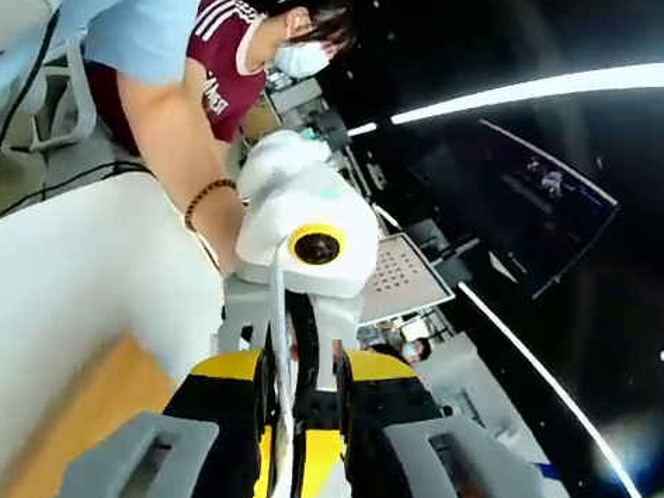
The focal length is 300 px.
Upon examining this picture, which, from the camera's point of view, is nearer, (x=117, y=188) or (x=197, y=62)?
(x=117, y=188)

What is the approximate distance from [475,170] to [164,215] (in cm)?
78.5

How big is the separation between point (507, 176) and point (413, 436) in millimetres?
820

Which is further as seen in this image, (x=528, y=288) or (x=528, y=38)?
(x=528, y=38)

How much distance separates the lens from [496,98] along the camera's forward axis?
195.0cm

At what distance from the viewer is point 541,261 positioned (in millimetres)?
524

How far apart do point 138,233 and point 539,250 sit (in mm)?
717

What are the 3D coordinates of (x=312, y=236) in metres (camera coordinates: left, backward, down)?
(0.010, -0.149, -0.006)

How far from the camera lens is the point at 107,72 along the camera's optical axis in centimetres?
39.8

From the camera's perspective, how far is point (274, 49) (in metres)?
0.539

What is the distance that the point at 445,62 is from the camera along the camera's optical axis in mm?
2636

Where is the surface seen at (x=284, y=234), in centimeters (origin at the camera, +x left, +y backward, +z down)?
(2.4, -14.8, -0.7)

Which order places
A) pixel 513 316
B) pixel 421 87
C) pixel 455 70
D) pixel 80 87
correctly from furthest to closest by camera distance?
1. pixel 513 316
2. pixel 421 87
3. pixel 455 70
4. pixel 80 87

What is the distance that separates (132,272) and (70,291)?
0.084 metres

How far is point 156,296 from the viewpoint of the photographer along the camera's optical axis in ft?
0.855

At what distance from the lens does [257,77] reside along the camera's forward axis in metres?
0.656

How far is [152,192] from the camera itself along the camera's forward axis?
1.068ft

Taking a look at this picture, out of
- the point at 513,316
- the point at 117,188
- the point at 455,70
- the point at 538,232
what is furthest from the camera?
the point at 513,316

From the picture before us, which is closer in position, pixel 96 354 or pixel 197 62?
pixel 96 354

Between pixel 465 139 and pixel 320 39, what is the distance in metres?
0.588

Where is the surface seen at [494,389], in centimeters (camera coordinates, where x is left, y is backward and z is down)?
(-306.2, -450.9, 267.3)

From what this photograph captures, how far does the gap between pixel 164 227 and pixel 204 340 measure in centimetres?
14.7

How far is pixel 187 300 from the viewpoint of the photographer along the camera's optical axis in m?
0.313
